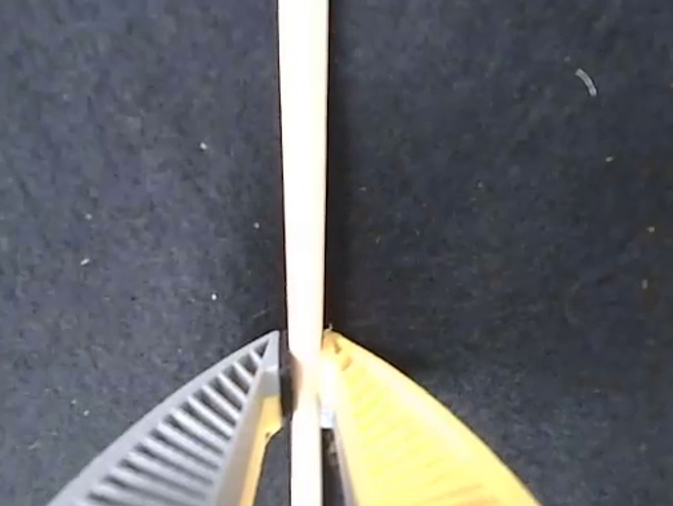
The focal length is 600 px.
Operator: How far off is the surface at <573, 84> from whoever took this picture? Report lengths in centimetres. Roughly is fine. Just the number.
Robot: 10
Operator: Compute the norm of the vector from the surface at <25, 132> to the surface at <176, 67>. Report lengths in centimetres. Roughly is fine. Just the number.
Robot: 3
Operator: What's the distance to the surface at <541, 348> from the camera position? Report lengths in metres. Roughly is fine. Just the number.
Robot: 0.11
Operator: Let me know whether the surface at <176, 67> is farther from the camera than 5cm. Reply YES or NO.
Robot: YES
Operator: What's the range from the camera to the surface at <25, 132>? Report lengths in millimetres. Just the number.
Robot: 104
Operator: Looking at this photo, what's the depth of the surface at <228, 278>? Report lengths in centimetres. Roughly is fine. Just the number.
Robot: 11
